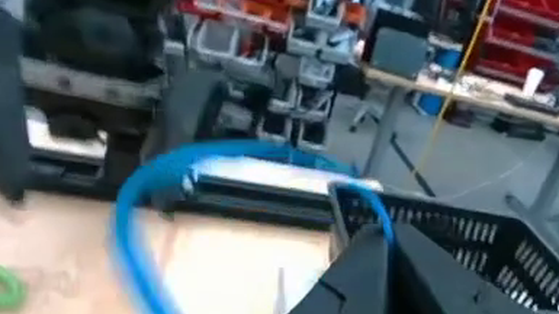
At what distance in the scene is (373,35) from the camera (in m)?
2.062

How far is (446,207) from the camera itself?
12.58 inches

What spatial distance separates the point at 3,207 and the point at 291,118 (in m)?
1.734

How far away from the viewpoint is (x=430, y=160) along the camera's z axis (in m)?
3.321

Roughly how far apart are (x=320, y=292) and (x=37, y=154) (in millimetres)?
603

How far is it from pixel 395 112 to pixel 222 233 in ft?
6.984

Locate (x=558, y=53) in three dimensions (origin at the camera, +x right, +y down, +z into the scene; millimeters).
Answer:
(2717, -1016, 4260)

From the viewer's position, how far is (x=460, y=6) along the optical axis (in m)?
4.281

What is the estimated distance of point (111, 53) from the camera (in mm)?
233

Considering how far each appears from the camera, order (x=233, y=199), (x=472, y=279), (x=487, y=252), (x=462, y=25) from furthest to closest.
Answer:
(x=462, y=25), (x=233, y=199), (x=487, y=252), (x=472, y=279)

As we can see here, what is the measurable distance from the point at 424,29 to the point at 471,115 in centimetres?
278.3

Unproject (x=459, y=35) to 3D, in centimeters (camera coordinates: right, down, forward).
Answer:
(163.8, -110.3, 409.3)

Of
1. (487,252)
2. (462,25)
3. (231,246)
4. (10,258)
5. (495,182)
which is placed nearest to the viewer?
(487,252)

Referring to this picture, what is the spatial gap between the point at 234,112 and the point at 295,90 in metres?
1.946

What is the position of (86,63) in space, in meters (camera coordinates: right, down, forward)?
(-0.089, -0.044, 0.231)

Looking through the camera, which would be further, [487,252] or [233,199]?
[233,199]

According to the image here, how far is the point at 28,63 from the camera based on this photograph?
221 millimetres

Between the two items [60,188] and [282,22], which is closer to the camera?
[60,188]

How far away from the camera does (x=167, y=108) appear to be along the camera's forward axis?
0.722 feet

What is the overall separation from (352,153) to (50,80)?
293.0 centimetres

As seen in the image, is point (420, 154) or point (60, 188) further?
point (420, 154)

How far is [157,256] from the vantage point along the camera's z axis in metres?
0.506

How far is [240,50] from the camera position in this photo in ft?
7.079
